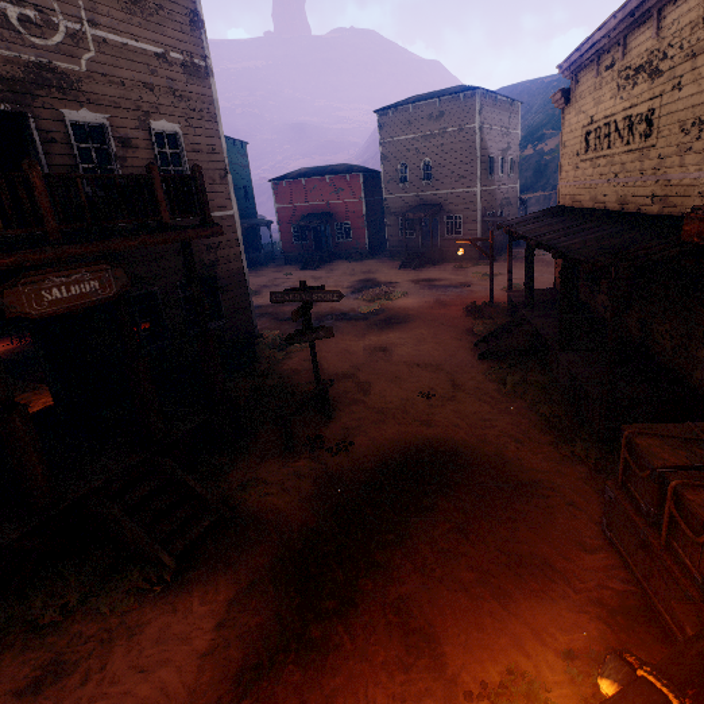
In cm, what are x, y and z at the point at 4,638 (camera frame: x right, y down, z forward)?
(-453, 375, 618)

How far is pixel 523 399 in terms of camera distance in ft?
34.8

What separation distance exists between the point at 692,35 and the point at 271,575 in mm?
11978

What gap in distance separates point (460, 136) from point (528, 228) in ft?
61.7

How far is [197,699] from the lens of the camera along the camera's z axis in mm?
5083

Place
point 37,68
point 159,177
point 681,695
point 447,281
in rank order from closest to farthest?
point 681,695, point 159,177, point 37,68, point 447,281

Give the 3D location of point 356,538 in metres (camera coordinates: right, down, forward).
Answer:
(0.11, 2.95, 7.01)

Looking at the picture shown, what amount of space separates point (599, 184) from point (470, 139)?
18423 mm

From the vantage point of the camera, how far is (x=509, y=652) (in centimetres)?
502

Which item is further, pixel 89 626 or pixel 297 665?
pixel 89 626

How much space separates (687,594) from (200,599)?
6.05m

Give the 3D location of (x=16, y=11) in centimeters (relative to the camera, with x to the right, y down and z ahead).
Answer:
(-629, -646, 837)

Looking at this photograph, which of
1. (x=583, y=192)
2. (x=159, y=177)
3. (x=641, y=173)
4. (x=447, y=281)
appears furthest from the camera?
(x=447, y=281)

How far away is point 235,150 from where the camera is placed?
39.7 meters

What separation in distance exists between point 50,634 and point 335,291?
7412 mm

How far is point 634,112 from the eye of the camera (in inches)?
384

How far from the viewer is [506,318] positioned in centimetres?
1685

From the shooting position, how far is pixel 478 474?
26.7 feet

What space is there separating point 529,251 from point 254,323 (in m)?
9.50

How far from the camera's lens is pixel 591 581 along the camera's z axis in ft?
18.6

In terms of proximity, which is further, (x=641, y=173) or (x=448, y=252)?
(x=448, y=252)

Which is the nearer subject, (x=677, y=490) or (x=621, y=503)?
(x=677, y=490)

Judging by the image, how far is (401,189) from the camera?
106 feet
